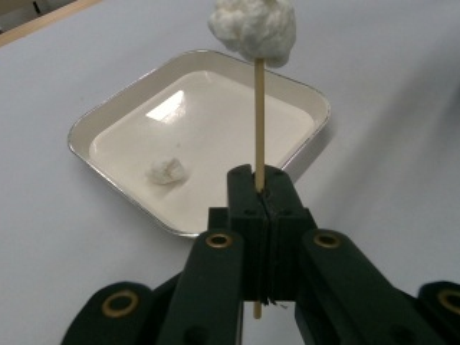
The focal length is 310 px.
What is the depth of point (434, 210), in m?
0.180
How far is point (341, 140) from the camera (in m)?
0.222
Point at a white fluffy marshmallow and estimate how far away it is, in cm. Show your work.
Pixel: (166, 171)
Opposite edges: (148, 170), (184, 170)
Size in pixels = 184 - 148 = 36 px
Actual size ≈ 2.4 cm
Distance from the camera = focal length * actual size / size in pixels = 310 * 2.4 / 36 = 20.7 cm
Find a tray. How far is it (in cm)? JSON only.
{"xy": [181, 115], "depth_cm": 25.2}
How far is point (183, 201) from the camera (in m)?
0.198
